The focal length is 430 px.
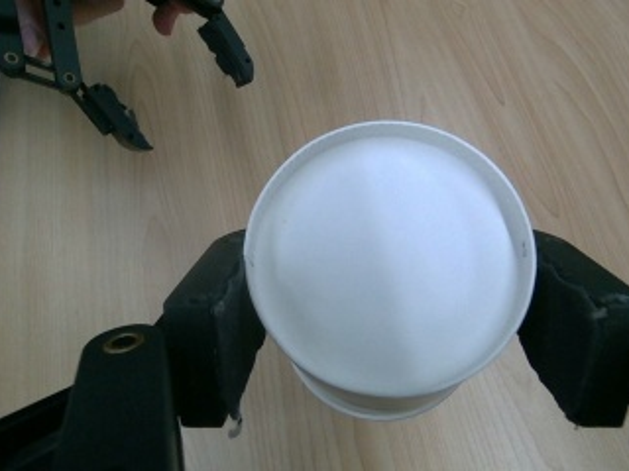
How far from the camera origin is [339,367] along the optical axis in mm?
76

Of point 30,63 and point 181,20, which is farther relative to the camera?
point 181,20

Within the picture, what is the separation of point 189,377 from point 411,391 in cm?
3.8

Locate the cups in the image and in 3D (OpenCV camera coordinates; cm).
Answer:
[388,265], at (1.4, 0.6, 8.2)

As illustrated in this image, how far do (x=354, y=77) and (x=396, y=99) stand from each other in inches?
1.57

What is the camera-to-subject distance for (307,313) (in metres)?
0.081

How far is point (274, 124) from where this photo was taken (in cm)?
34.6

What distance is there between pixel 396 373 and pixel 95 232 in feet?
1.052

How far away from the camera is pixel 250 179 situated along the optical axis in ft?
1.093

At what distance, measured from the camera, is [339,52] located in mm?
360

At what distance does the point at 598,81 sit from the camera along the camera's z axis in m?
0.316

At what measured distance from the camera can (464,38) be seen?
347 millimetres

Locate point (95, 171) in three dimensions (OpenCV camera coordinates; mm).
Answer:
(-174, -51, 356)

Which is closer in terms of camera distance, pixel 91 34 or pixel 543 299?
pixel 543 299

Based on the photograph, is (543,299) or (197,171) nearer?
(543,299)

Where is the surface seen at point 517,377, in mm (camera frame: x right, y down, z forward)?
(129, 90, 259)

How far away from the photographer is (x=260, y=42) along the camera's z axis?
0.375 m

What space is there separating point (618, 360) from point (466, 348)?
2.4 cm
